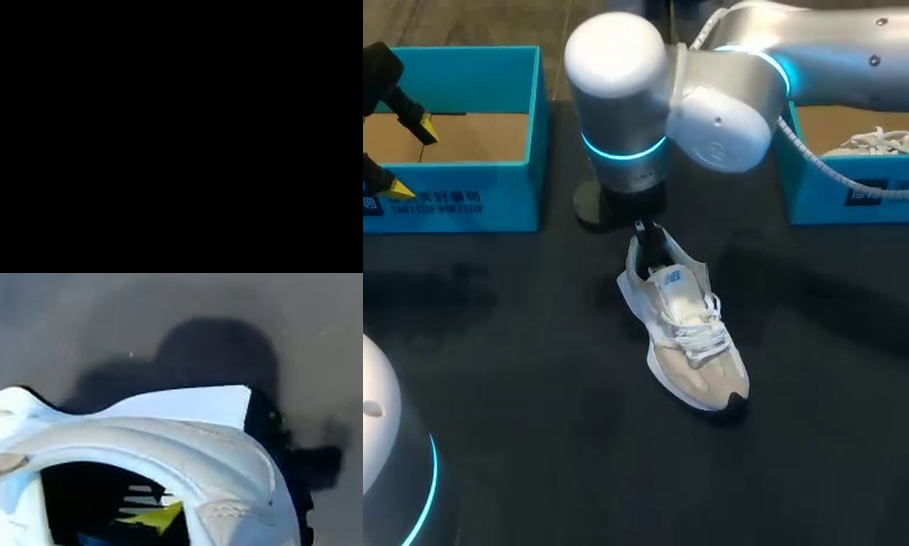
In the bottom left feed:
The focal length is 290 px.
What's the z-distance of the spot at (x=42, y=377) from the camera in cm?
18.1 centimetres
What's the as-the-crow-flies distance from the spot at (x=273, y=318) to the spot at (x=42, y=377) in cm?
15.2 centimetres
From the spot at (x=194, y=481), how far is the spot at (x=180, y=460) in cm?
0.8 centimetres
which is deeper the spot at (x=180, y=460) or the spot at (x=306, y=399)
the spot at (x=306, y=399)
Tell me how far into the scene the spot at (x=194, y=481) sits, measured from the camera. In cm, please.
8.3 centimetres
